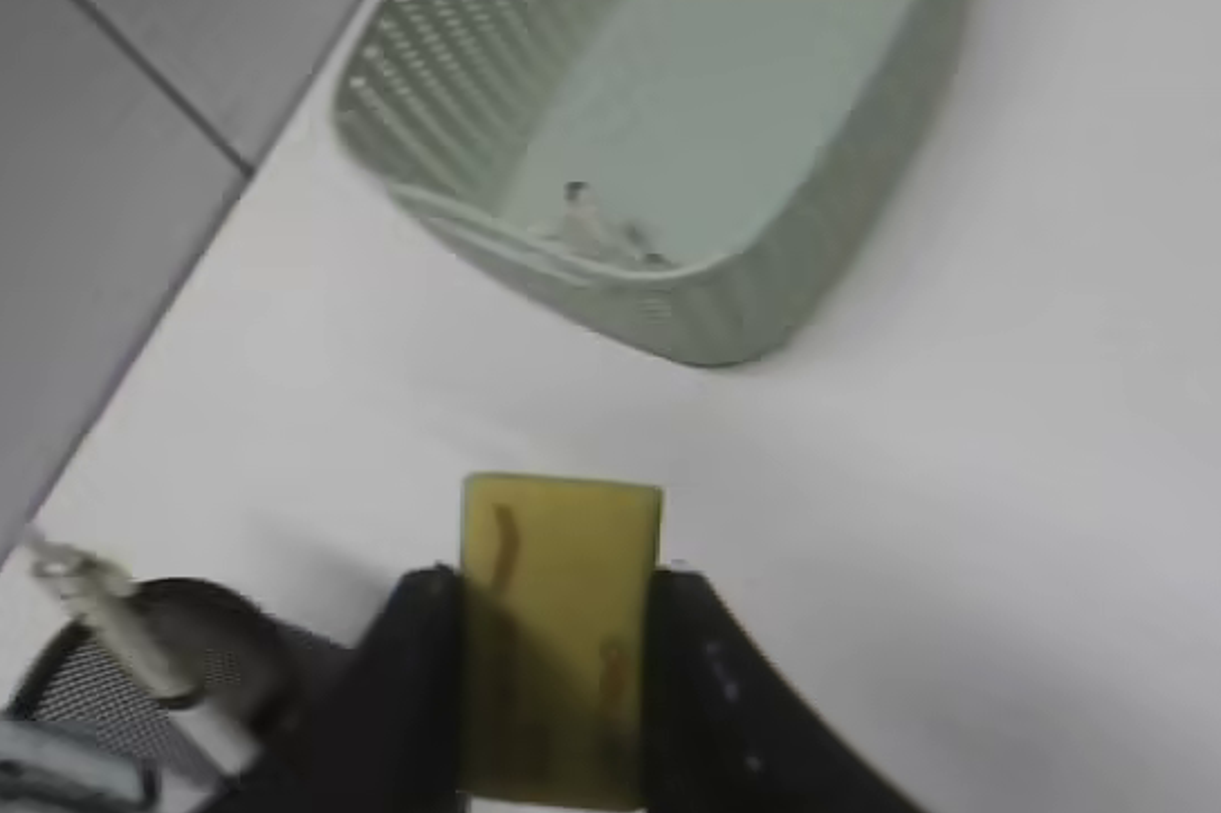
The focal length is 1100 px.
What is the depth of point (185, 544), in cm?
39.1
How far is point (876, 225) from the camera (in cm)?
35.7
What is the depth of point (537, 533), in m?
0.11
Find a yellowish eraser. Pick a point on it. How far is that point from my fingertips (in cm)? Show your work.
Where the fingertips would meet: at (549, 645), depth: about 12.0 cm
Yellowish eraser: at (559, 553), depth: about 11.1 cm
Forward = object depth - fingertip depth = 11.1 - 12.0 = -0.9 cm
Right of the fingertips: about 0.1 cm
Down from the fingertips: about -1.2 cm
Straight-line distance = sqrt(forward^2 + right^2 + down^2) = sqrt((-0.9)^2 + 0.1^2 + (-1.2)^2) = 1.5 cm
